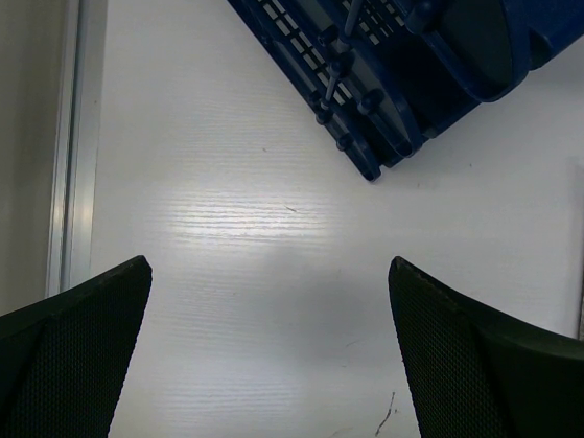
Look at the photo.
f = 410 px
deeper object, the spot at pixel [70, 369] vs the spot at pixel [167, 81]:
the spot at pixel [167, 81]
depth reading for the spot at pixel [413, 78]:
25 centimeters
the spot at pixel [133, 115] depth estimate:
37 centimeters
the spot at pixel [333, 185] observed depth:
37 centimeters
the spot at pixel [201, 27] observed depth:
37 centimeters
